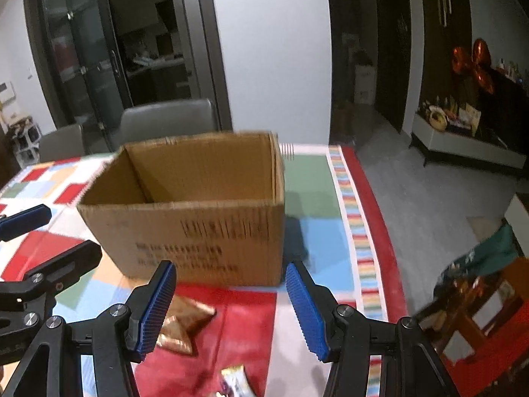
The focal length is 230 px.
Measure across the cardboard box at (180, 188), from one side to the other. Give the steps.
Real span ~ 20.0 cm
Opposite edges: (180, 281), (181, 137)
Span in pixels = sqrt((181 - 180)**2 + (281 - 137)**2) = 144 px
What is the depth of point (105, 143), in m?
1.77
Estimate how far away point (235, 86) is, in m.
1.21
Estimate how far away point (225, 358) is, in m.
0.23
